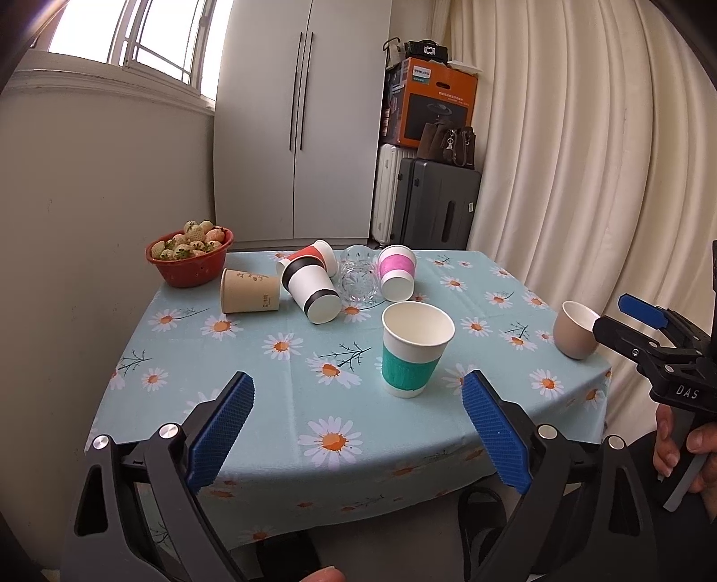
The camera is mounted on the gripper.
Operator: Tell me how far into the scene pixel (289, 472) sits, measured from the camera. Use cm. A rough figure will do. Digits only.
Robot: 21
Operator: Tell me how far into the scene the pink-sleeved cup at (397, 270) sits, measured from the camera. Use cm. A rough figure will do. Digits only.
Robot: 46
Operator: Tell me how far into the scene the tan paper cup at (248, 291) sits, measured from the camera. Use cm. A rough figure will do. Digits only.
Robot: 38
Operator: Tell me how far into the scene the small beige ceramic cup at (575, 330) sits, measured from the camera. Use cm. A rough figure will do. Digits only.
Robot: 34
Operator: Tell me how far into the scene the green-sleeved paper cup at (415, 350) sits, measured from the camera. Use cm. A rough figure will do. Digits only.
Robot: 25
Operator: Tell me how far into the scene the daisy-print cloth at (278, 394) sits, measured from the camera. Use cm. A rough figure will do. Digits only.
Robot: 29
